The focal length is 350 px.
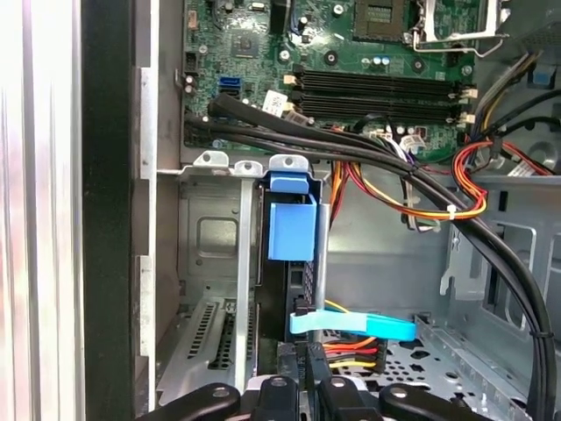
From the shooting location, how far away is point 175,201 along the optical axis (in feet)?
0.962

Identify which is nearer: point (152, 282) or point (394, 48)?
point (152, 282)

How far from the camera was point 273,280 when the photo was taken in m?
0.164

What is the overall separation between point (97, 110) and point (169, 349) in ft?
0.520

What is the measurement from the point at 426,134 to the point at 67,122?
1.011 feet

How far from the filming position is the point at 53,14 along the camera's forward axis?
0.286 m

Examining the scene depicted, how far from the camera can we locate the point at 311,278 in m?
0.171

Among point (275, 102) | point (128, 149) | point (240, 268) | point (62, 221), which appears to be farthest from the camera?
point (62, 221)

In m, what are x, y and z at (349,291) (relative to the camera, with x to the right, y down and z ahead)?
(0.065, 0.073, 0.327)

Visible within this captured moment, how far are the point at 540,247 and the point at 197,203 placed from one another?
0.257m

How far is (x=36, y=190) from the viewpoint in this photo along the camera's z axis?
30.1cm

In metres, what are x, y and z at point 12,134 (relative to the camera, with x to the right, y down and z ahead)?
(-0.230, -0.068, 0.294)

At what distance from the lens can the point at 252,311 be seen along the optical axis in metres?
0.166

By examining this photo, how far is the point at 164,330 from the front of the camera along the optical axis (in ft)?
0.796

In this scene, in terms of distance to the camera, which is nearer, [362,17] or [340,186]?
[340,186]

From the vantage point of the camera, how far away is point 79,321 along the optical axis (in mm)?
319

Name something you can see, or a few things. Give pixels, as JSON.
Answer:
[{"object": "light-blue data cable", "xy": [355, 326]}]

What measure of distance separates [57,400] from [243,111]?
1.042ft
